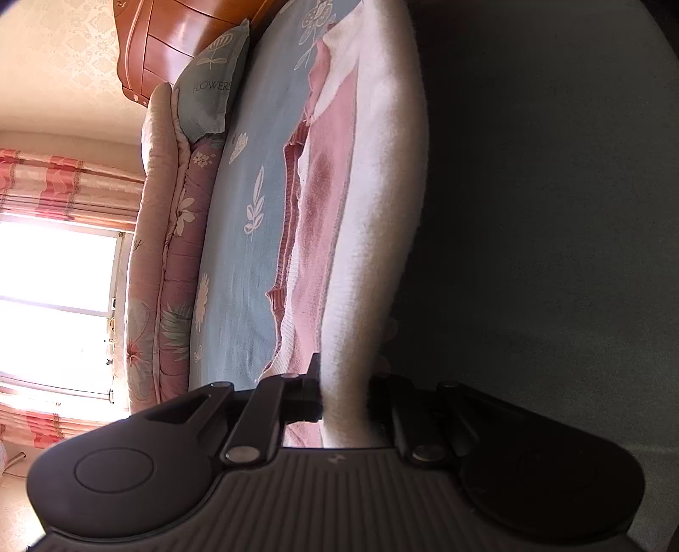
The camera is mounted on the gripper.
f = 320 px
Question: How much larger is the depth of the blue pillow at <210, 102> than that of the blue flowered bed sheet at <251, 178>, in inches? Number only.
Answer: 8.4

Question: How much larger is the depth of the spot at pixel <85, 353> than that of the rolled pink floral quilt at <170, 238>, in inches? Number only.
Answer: 42.3

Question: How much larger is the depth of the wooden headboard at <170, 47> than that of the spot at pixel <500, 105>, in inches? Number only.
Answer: 28.5

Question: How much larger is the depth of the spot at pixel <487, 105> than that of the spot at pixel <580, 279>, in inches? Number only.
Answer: 1.7

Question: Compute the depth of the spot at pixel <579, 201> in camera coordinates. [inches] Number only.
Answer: 4.2

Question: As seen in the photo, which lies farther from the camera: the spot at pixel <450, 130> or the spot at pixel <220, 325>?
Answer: spot at pixel <220, 325>

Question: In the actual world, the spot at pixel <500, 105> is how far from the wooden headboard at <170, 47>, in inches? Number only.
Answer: 53.4

